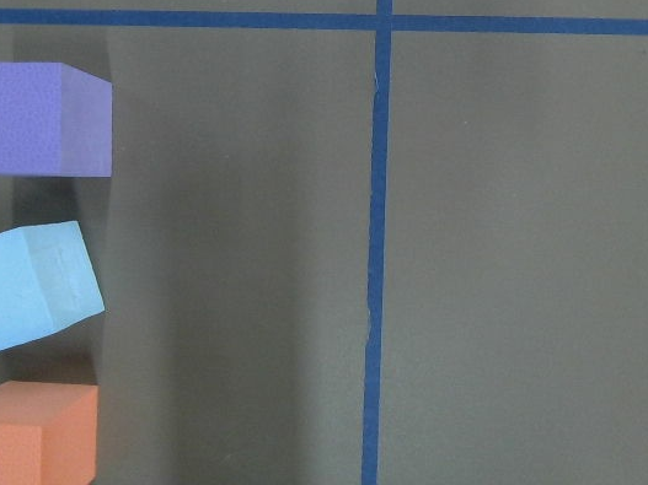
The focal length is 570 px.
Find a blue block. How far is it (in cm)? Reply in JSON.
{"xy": [30, 283], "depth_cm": 31.0}
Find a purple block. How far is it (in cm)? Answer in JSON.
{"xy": [35, 117], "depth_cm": 30.8}
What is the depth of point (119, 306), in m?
0.37
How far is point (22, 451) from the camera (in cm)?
30.1
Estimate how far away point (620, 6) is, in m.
0.36
